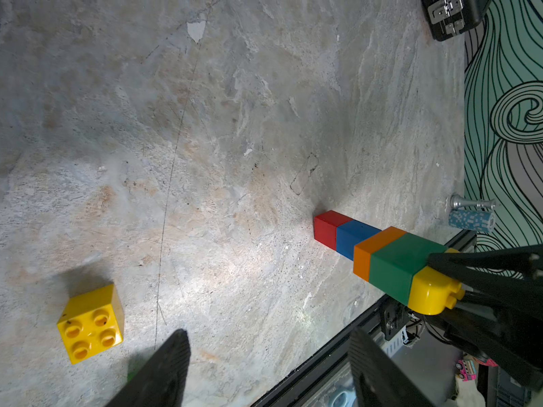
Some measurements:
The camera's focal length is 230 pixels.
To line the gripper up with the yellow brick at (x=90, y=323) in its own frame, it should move 12.7 centimeters left and 5.4 centimeters down.
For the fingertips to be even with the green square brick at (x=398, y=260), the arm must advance 10.3 centimeters.
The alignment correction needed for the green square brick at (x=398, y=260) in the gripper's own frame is 11.8 centimeters right and 4.6 centimeters down.
